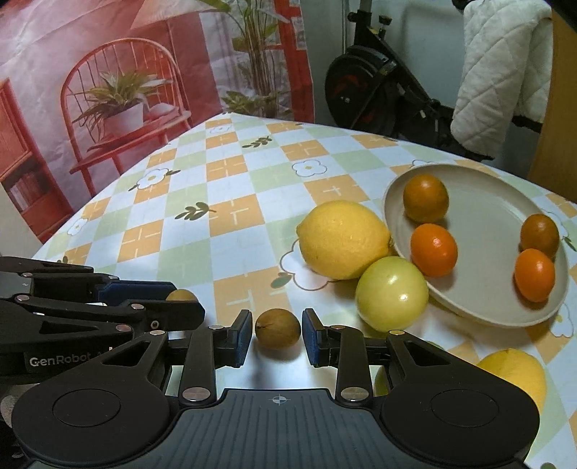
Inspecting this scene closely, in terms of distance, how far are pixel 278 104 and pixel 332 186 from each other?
0.817 m

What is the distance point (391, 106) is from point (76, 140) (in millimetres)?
1177

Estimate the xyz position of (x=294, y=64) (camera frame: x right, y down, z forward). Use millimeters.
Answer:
(69, -715, 843)

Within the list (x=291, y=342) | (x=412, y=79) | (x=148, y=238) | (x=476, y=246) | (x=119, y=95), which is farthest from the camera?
(x=412, y=79)

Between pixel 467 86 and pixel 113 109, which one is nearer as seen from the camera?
pixel 467 86

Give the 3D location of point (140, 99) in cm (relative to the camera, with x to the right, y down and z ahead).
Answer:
(-44.0, -49.2, 68.4)

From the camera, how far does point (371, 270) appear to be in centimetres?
15.7

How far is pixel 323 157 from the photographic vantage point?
331 millimetres

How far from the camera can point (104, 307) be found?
0.353ft

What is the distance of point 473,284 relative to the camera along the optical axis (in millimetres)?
168

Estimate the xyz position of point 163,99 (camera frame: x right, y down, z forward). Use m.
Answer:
(-0.373, -0.504, 0.725)

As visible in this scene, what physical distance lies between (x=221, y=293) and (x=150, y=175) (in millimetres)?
275

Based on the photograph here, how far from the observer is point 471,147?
1.740ft

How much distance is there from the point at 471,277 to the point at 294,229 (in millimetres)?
162

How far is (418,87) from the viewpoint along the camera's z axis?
0.758 meters

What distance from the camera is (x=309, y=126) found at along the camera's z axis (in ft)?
1.358

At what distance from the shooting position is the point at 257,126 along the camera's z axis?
0.442 metres

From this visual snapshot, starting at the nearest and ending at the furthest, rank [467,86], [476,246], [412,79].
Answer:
[476,246] → [467,86] → [412,79]

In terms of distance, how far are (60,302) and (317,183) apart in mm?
264

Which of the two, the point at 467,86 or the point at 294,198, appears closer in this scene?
the point at 294,198

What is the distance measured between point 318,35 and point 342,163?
128.4 cm

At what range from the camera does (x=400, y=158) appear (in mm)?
312

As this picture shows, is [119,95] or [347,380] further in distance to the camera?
[119,95]
